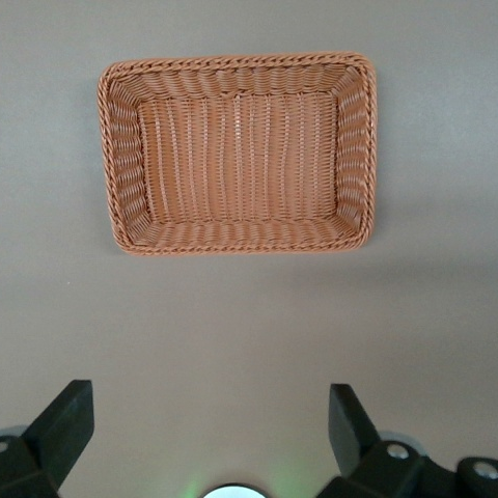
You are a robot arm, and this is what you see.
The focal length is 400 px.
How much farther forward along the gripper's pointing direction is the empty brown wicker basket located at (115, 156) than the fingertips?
0.371m or so.
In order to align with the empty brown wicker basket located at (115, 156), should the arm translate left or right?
Left, that's it.
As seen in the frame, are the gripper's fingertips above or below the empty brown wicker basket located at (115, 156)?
In the frame, the gripper's fingertips are below the empty brown wicker basket located at (115, 156).
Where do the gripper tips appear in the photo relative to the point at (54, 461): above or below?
In the photo, the gripper tips are above the point at (54, 461).
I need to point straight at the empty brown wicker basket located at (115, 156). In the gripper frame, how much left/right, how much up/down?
It's 0.149m left and 0.157m up.
